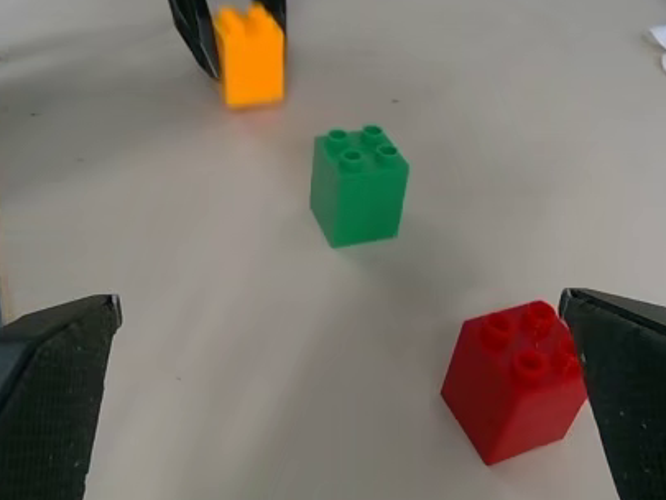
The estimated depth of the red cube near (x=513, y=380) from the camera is 18.5 centimetres.
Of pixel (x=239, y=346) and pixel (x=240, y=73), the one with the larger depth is pixel (x=240, y=73).
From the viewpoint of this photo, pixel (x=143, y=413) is 20.9 centimetres away.
